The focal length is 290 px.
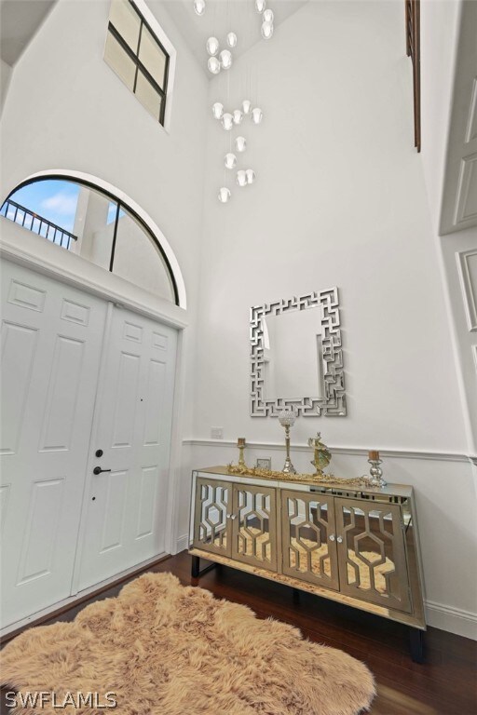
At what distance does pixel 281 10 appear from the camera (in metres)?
3.78

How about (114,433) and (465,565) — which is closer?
(465,565)

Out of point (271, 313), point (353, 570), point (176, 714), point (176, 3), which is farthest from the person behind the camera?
point (176, 3)

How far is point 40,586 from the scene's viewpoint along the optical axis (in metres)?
1.89

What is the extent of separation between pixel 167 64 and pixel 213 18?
35.2 inches

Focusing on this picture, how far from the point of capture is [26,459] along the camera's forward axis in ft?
6.21

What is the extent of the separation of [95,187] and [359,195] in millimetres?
2380

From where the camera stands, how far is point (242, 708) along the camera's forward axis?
4.08ft

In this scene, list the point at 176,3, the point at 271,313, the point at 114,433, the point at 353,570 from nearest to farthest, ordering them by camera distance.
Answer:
the point at 353,570 < the point at 114,433 < the point at 271,313 < the point at 176,3

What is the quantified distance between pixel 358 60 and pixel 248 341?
3075 millimetres

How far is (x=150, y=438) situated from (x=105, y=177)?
7.92ft

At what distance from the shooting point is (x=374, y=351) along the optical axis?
233 centimetres

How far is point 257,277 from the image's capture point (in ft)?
10.2

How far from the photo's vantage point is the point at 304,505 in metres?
1.99

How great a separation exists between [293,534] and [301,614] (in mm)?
465

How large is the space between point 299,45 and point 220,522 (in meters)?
5.36

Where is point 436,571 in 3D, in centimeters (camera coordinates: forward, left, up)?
(186, -126, -136)

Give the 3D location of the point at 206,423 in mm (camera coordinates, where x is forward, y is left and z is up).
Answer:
(3141, 347, -708)

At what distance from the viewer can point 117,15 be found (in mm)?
3098

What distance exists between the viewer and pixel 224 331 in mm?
3227

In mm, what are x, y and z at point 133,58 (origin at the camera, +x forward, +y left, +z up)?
(3244, 1167, 3335)

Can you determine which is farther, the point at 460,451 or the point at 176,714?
the point at 460,451

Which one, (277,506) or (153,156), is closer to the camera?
(277,506)
